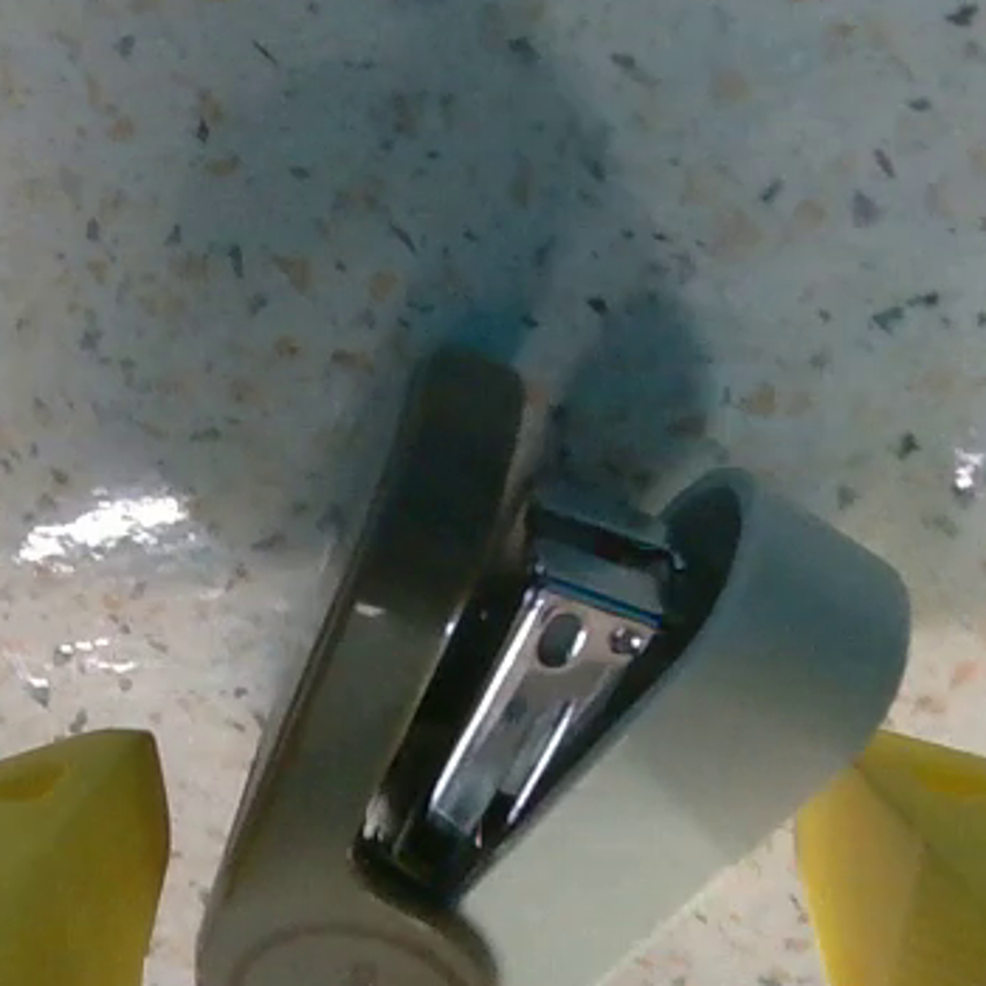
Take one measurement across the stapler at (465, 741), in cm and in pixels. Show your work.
Physical size ≈ 3.4 cm
Edge pixels: (303, 674), (740, 856)
Size in the image = √((740 - 303)² + (856 - 674)²) = 473 px
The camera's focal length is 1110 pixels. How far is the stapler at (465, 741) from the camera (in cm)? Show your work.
Distance from the camera = focal length · physical size / size in the image = 1110 · 3.4 / 473 = 8.0 cm
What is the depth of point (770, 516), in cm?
7.9
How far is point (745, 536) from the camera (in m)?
0.08
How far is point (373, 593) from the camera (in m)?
0.07
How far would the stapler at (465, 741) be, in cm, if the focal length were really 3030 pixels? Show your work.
Distance from the camera = focal length · physical size / size in the image = 3030 · 3.4 / 473 = 21.8 cm
